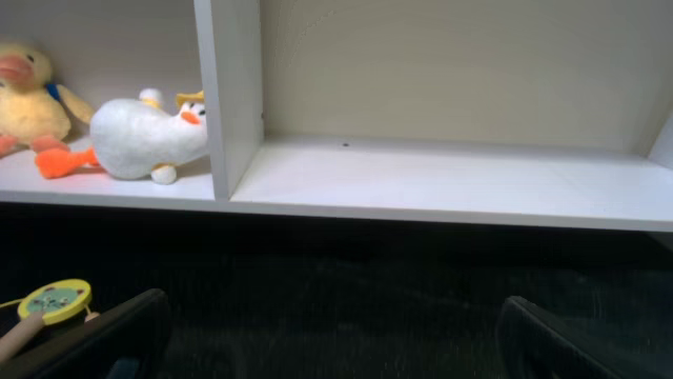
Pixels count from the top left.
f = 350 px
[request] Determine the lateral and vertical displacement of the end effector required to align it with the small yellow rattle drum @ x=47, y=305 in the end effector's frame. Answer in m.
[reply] 0.240 meters to the left, then 0.142 meters down.
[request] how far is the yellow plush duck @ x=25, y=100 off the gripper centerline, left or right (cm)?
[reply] 32.9 centimeters to the left.
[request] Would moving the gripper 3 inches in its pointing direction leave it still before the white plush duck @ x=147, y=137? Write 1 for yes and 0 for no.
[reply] 1
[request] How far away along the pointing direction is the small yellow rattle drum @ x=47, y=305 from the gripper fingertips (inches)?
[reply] About 5.0 inches.
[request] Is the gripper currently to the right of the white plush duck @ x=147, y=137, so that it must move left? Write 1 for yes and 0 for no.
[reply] 1
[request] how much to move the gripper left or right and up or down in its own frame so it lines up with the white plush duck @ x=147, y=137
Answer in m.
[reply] 0.168 meters to the left, then 0.026 meters down.
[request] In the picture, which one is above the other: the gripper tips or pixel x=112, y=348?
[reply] The gripper tips.
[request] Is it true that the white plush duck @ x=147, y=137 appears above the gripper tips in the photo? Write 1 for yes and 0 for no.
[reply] 1.
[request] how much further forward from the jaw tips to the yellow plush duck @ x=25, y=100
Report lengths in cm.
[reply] About 28.2 centimeters.
